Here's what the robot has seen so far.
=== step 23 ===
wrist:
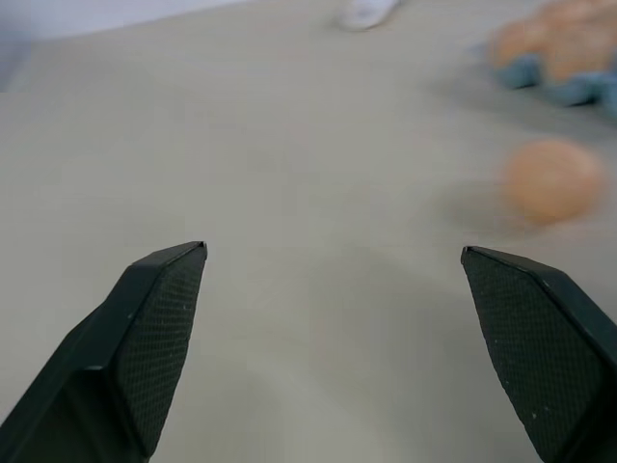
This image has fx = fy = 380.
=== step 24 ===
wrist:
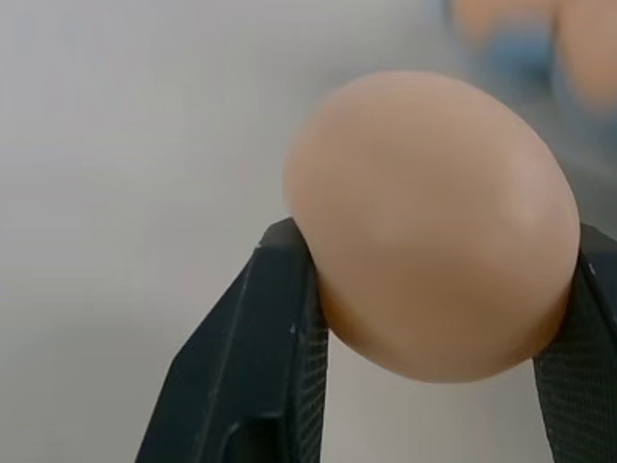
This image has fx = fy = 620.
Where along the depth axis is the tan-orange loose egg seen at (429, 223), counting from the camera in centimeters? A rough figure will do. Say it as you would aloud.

Seven centimetres.

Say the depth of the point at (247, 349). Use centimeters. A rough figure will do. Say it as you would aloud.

Seven centimetres.

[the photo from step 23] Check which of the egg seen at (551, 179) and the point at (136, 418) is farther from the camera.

The egg seen at (551, 179).

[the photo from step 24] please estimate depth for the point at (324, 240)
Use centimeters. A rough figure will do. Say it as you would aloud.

Eight centimetres.

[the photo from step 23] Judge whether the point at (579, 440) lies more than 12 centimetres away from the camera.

Nope.

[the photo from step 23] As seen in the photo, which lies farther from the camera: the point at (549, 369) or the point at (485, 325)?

The point at (485, 325).

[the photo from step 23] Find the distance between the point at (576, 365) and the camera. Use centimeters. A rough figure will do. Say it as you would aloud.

Six centimetres.

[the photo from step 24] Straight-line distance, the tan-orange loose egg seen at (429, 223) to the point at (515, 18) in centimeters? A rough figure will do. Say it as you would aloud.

Thirteen centimetres.

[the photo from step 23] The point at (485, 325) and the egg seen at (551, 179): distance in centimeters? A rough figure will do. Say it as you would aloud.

Twelve centimetres.

